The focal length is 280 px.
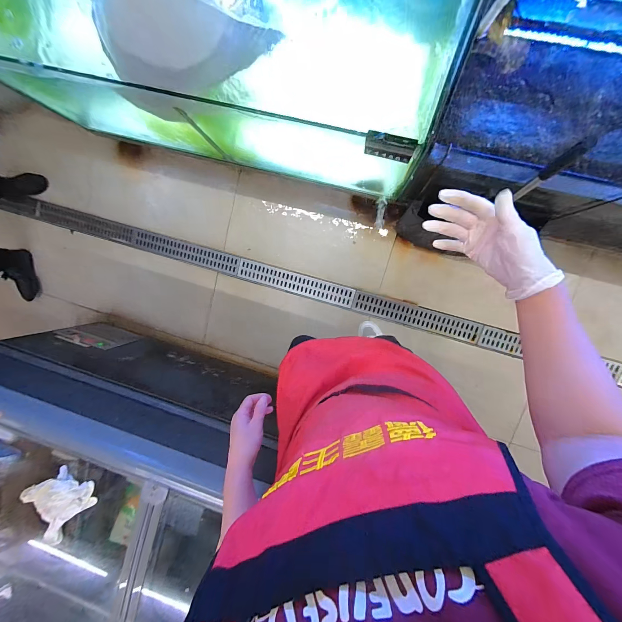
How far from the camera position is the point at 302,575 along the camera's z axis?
0.199m

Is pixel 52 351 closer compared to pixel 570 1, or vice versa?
pixel 570 1

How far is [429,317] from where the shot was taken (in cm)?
127.9

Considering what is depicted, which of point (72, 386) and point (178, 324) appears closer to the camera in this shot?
point (72, 386)

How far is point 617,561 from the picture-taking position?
0.498 ft

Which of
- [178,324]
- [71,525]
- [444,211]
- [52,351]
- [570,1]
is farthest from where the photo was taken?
[178,324]

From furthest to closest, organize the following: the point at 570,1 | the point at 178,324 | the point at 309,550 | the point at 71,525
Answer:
1. the point at 178,324
2. the point at 71,525
3. the point at 570,1
4. the point at 309,550

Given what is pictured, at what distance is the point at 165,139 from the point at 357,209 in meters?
0.810

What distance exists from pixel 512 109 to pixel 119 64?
40.44 inches

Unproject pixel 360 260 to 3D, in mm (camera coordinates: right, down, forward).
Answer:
(236, -239, 1323)

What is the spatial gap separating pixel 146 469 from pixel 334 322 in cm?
91.1

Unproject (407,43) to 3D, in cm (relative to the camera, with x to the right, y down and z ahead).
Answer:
(22.9, -63.5, 66.6)

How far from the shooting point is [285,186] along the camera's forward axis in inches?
52.76

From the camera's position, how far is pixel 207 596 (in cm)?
20.8

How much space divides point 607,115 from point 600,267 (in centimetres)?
74.1

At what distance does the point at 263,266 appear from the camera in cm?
139.8

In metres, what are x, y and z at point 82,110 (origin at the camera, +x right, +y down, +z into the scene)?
(-0.870, -0.762, 1.067)

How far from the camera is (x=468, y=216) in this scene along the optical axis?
39.0 centimetres

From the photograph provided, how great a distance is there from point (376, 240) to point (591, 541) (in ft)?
3.946

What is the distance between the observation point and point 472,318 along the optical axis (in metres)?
1.185

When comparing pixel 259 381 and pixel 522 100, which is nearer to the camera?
pixel 522 100

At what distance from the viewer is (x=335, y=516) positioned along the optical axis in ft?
0.720

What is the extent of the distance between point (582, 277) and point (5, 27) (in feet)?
6.938
